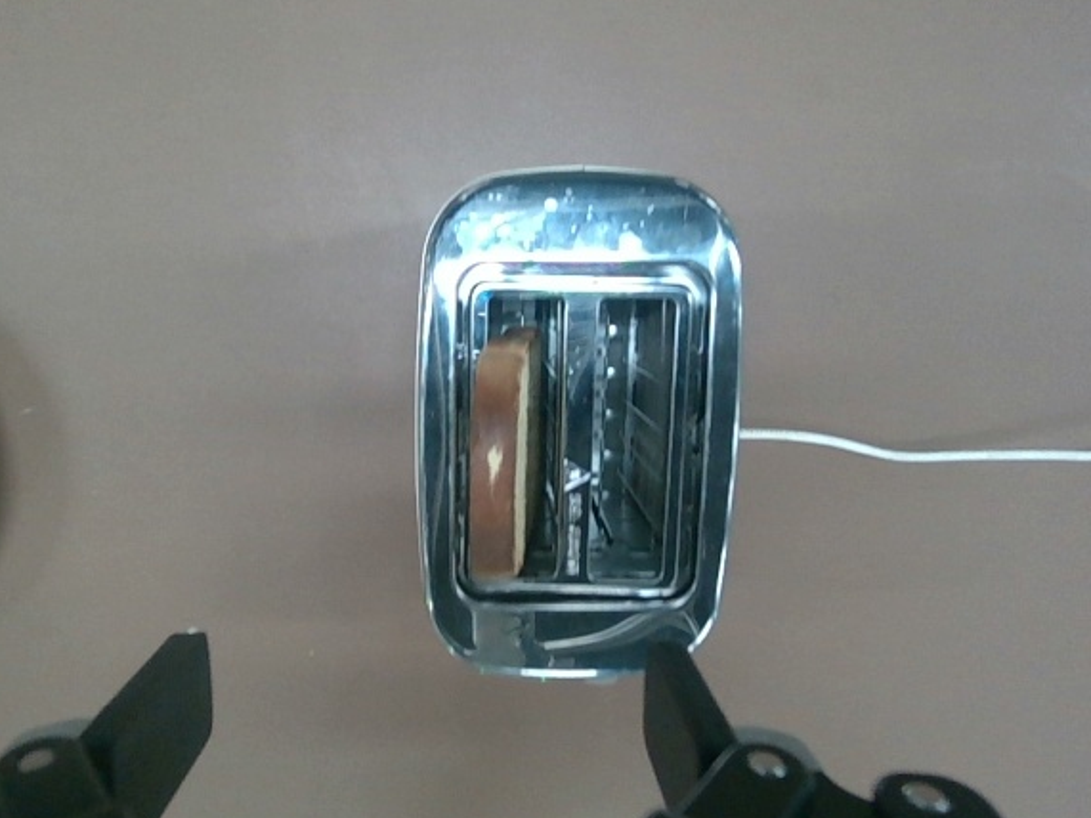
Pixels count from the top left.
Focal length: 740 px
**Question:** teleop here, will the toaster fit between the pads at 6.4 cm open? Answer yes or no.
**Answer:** no

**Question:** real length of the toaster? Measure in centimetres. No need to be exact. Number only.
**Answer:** 25

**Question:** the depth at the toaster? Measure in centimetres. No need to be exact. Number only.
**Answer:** 34

